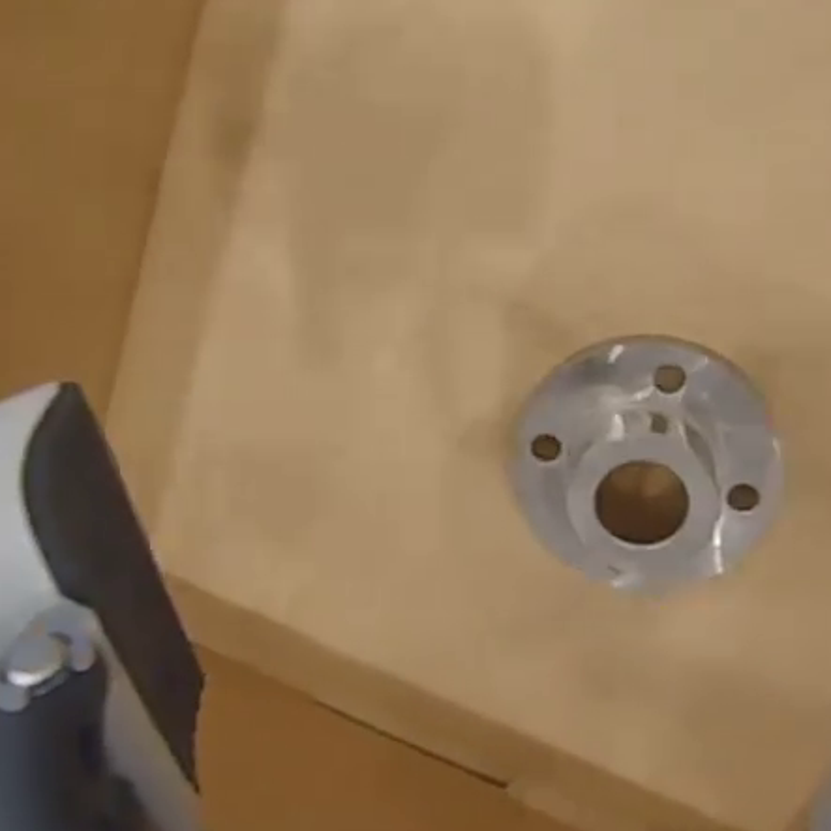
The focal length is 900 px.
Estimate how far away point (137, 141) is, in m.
0.18
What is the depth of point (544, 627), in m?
0.22
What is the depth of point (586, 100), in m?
0.18
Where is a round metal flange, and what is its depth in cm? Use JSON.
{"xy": [640, 488], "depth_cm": 19.6}
